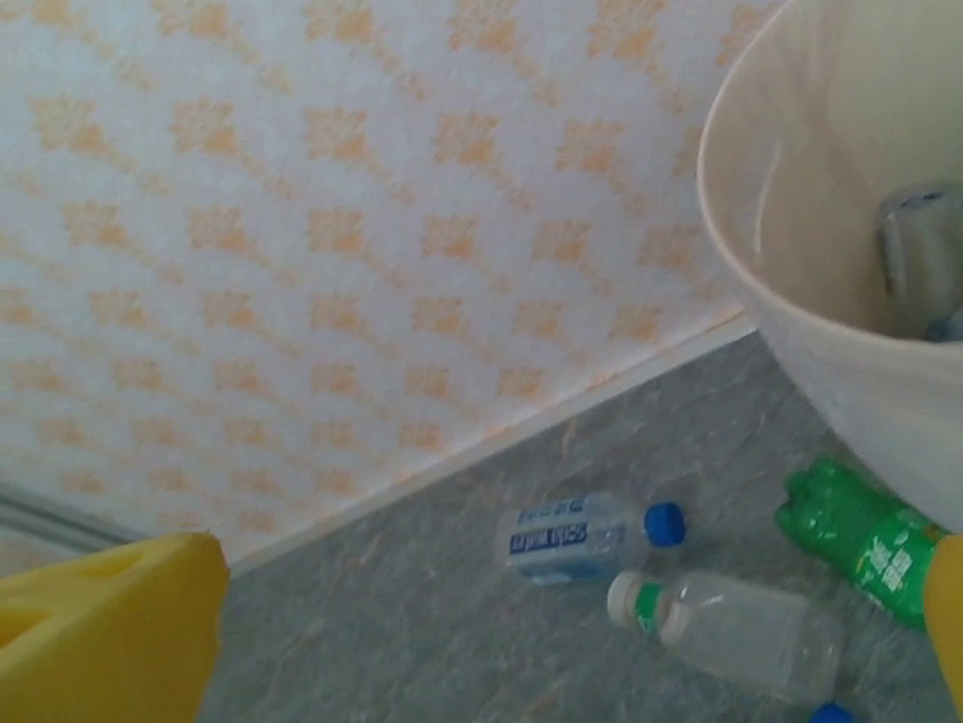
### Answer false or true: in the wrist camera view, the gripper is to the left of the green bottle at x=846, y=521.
True.

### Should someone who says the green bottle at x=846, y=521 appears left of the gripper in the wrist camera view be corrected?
Yes.

